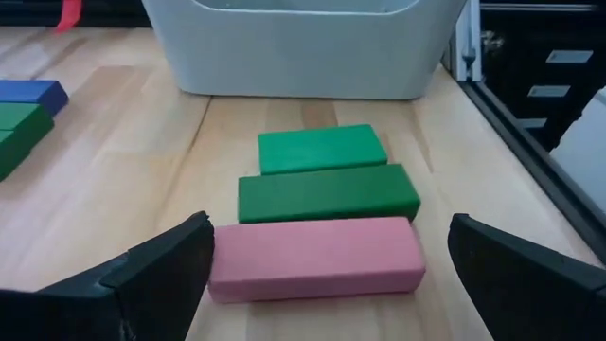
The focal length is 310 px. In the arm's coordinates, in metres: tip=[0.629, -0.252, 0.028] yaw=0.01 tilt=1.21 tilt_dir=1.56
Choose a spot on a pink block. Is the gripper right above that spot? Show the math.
Pink block: at (314, 257)
Going straight down, the gripper lands at: (332, 236)
Error right in the picture ≈ -0.006 m
Error up in the picture ≈ -0.008 m
Picture right, in the arm's axes = (cos(yaw), sin(yaw)) = (cos(0.01), sin(0.01)) = (1.000, 0.010)
Picture up, in the arm's axes = (-sin(yaw), cos(yaw)) = (-0.010, 1.000)
Move = error right * picture right + error up * picture up = -0.006 * (1.000, 0.010) + (-0.008) * (-0.010, 1.000) = (-0.006, -0.008) m
New position = tip + move = (0.629, -0.252) + (-0.006, -0.008) = (0.623, -0.260) m
Distance to move = sqrt((-0.006)^2 + (-0.008)^2) = 0.010 m
Lined up (within 0.02 m)? 0.010 < 0.02, so yes
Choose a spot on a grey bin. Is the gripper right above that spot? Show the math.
Grey bin: at (303, 43)
Going straight down, the gripper lands at: (332, 236)
Error right in the picture ≈ -0.013 m
Error up in the picture ≈ 0.113 m
Picture right, in the arm's axes = (cos(yaw), sin(yaw)) = (cos(0.01), sin(0.01)) = (1.000, 0.010)
Picture up, in the arm's axes = (-sin(yaw), cos(yaw)) = (-0.010, 1.000)
Move = error right * picture right + error up * picture up = -0.013 * (1.000, 0.010) + 0.113 * (-0.010, 1.000) = (-0.014, 0.113) m
New position = tip + move = (0.629, -0.252) + (-0.014, 0.113) = (0.615, -0.139) m
Distance to move = sqrt((-0.014)^2 + 0.113^2) = 0.114 m
Lined up (within 0.02 m)? 0.114 >= 0.02, so no
